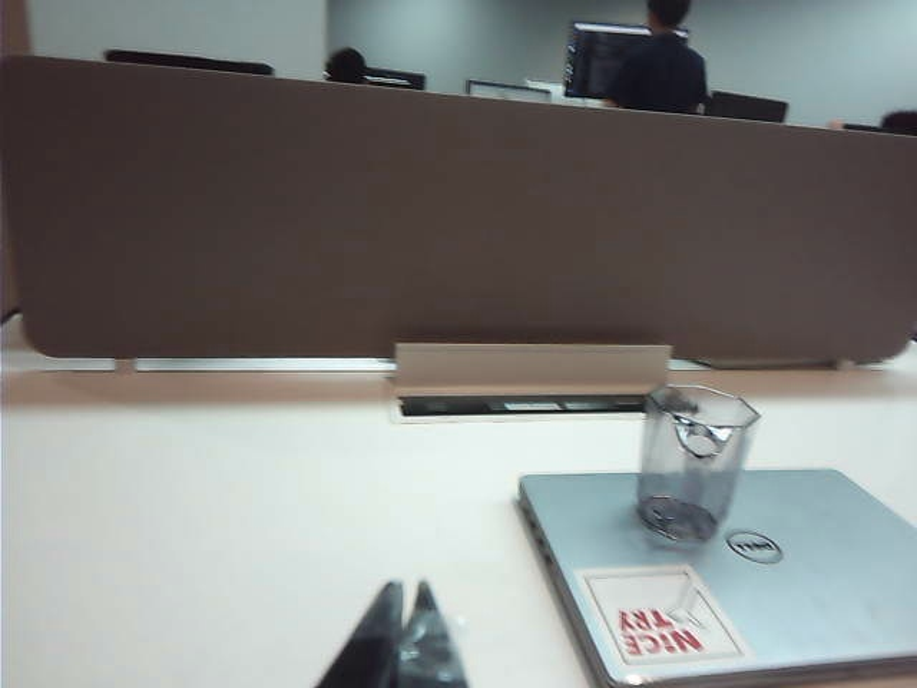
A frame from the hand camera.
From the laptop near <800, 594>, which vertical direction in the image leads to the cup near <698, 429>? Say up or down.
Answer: up
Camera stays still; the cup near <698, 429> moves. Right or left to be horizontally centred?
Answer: left
